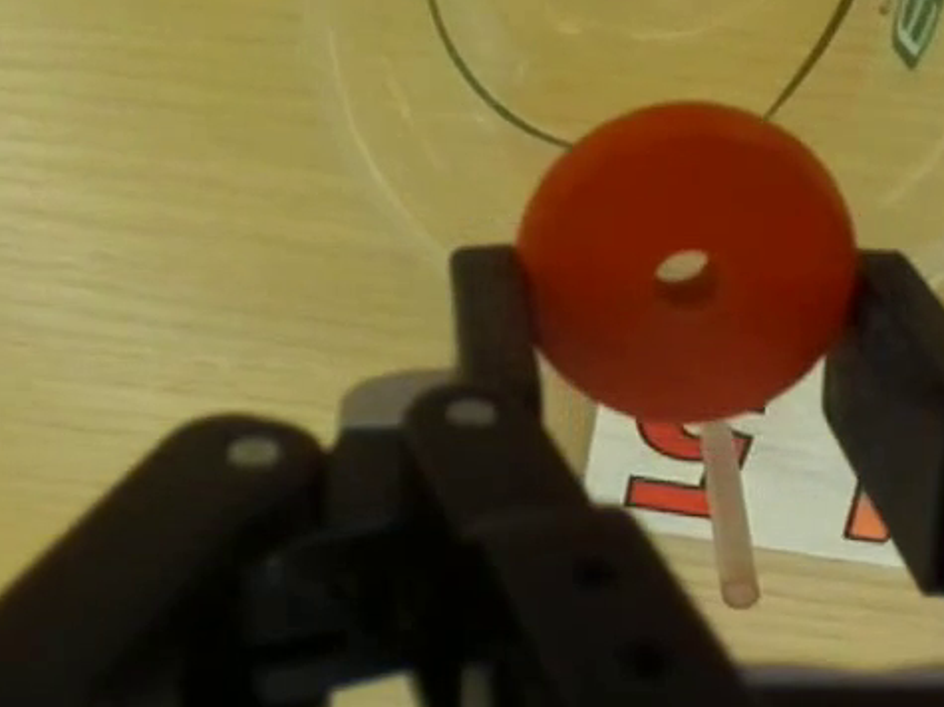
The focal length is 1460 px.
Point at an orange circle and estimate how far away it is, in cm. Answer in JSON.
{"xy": [684, 189], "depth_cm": 16.3}
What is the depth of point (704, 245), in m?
0.164
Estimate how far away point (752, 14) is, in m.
0.277
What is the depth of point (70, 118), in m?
0.305
